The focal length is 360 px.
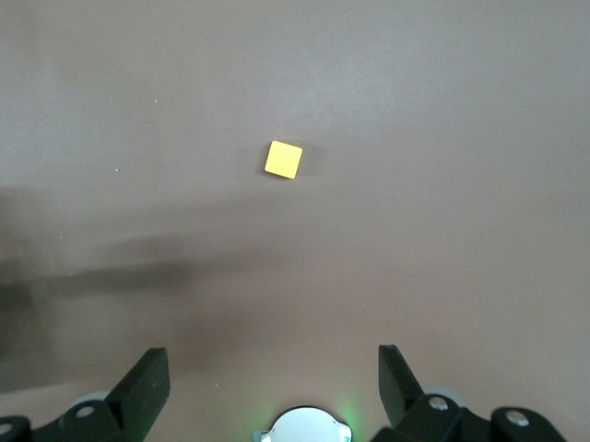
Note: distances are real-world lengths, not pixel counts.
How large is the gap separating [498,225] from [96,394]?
2.808 feet

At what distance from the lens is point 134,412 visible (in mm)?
119

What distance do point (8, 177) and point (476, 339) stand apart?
0.920 metres

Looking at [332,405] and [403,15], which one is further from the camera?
[332,405]

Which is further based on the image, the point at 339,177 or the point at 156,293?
the point at 156,293

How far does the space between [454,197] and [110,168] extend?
61.2 centimetres

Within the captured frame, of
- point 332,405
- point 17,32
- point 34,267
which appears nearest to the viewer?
point 17,32

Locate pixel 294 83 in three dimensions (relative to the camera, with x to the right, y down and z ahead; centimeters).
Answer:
(-0.5, -23.1, 59.1)

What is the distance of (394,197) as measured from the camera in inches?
25.15

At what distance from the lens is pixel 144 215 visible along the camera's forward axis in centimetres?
63.6

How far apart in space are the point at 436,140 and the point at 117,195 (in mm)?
567

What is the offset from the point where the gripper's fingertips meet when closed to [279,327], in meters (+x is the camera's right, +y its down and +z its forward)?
(-0.023, 0.144, 0.529)

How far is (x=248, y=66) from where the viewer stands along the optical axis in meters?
0.583

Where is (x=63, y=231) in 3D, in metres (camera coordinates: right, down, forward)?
(-0.423, 0.017, 0.639)

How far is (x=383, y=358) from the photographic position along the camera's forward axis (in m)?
0.142

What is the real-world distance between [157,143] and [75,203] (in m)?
0.187

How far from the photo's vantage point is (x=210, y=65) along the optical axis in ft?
1.907

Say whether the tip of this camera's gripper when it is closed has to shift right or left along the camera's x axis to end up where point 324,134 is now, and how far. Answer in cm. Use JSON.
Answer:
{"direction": "right", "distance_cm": 5.8}

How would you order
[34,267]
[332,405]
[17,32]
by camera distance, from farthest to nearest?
1. [332,405]
2. [34,267]
3. [17,32]

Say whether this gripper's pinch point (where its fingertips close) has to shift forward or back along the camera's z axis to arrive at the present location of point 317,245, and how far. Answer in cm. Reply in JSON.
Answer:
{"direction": "forward", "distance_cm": 49.2}

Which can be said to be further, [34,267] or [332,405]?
[332,405]

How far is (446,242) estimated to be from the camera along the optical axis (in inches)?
25.99

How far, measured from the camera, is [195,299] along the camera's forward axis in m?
0.675

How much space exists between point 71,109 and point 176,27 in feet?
0.733

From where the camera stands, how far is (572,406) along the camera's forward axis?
2.463 feet

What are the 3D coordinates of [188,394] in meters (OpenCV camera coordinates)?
(-0.222, 0.352, 0.723)

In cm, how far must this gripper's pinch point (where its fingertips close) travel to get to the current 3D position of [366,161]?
50.6
